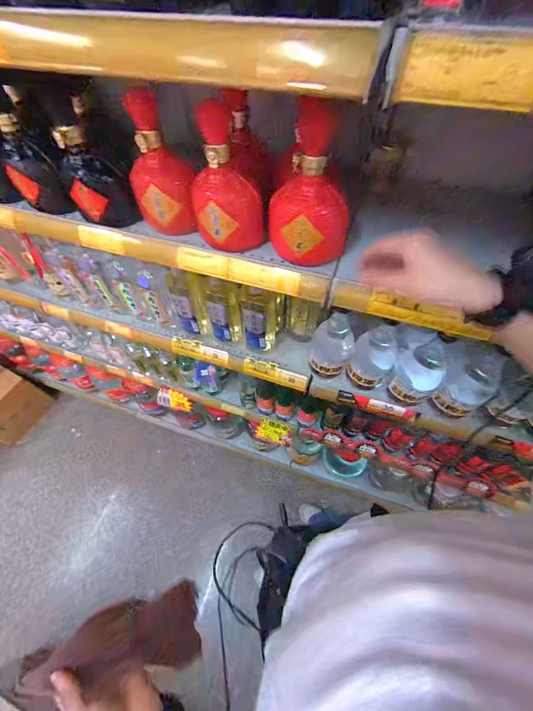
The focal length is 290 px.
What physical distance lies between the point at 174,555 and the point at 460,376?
4.891 feet

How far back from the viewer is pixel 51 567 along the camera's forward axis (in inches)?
51.69

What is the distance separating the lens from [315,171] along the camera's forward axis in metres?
0.367

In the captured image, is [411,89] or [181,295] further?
[181,295]

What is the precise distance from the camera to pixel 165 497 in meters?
1.513

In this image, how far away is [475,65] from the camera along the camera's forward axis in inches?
7.87

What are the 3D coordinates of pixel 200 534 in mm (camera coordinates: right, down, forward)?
(-328, 894, 1450)

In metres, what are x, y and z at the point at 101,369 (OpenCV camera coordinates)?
(-0.709, 0.058, 1.249)

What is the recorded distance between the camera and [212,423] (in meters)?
1.441

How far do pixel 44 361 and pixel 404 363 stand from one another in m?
1.556

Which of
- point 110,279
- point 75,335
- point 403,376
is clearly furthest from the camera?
point 75,335

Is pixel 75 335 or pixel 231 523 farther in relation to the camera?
pixel 231 523

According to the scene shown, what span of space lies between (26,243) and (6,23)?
509mm

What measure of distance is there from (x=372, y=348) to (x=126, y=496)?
150.0cm

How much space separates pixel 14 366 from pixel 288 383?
1691 millimetres

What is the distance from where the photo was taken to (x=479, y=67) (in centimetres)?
20.0

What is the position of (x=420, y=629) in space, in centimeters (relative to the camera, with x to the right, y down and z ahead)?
(10.7, 19.0, 20.2)

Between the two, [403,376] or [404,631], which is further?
[403,376]

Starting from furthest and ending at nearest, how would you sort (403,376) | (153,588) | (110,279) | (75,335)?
(153,588) > (75,335) > (110,279) > (403,376)

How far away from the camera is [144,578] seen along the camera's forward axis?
134.6cm

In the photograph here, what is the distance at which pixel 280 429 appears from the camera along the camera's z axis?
1.026m

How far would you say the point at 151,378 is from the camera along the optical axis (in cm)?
112.8

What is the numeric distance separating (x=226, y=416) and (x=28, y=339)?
92.3cm
